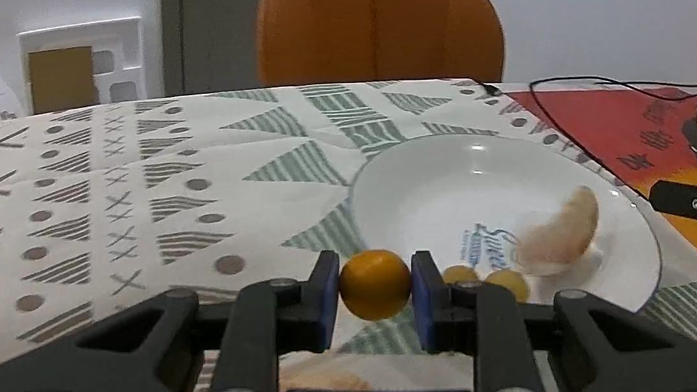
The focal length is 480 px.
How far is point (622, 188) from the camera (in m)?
0.379
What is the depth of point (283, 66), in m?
0.670
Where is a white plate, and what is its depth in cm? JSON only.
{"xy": [452, 196], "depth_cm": 34.9}
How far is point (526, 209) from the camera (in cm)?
34.8
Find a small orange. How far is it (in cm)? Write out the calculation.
Pixel: (374, 277)
Edge pixels: (374, 250), (374, 320)
Apparent size = 320 - 250 = 70 px
True size ~ 2.1 cm
Depth = focal length * true size / apparent size = 480 * 2.1 / 70 = 14.4 cm
